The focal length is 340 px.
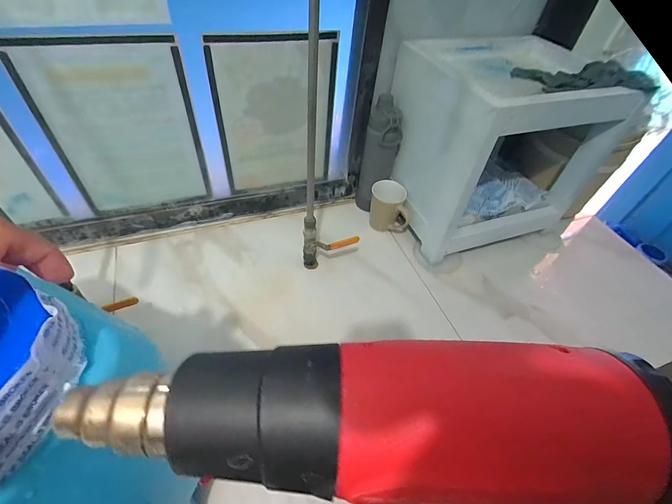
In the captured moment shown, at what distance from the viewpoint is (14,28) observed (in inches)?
17.68

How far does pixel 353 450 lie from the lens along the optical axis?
130 mm

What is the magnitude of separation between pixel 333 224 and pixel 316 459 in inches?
27.95

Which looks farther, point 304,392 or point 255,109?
point 255,109

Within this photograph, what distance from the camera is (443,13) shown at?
682mm

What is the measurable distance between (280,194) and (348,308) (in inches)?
12.54

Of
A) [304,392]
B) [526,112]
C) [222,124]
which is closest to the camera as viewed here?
[304,392]

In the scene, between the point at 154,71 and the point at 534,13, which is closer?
the point at 154,71

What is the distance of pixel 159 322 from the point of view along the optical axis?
2.002 ft

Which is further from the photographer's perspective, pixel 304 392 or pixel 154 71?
pixel 154 71

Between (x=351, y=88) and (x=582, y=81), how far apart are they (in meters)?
0.43

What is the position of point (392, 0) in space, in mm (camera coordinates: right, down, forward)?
(108, -476, 638)

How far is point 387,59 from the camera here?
2.285ft

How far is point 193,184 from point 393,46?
1.644ft

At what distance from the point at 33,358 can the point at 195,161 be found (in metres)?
0.58

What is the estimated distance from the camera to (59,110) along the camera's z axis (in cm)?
53.2

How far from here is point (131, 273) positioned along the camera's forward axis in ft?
2.22

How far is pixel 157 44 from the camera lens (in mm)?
520

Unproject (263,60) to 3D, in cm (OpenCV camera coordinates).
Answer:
(-12.8, -33.6, 59.1)

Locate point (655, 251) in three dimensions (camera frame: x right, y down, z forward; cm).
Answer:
(148.2, 0.0, 156.1)

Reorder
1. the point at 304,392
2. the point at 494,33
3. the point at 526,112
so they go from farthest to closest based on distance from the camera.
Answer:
the point at 494,33 → the point at 526,112 → the point at 304,392

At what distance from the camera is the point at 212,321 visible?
2.060ft

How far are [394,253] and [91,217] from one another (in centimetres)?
64.1
